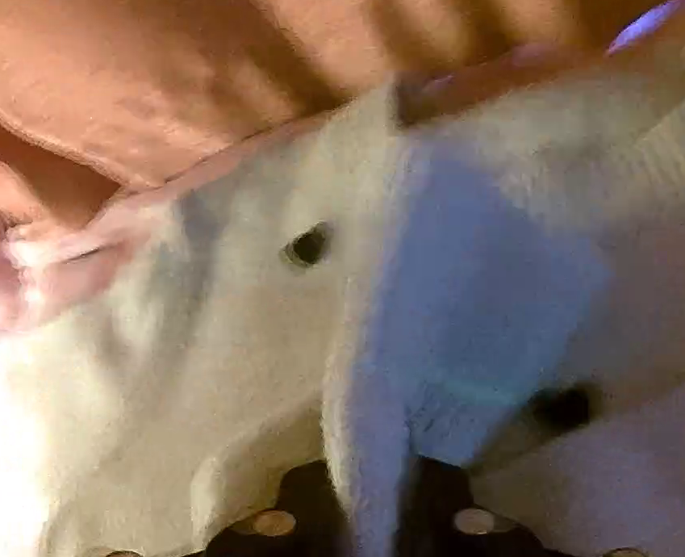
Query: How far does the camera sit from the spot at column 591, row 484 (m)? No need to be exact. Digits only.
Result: 0.12
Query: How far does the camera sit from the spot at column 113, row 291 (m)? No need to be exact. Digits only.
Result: 0.32
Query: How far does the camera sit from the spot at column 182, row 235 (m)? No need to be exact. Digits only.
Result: 0.27
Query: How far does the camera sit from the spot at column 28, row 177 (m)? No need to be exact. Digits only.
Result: 0.31
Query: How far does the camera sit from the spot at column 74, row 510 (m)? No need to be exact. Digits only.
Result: 0.26
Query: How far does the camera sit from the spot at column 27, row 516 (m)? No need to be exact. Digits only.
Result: 0.29
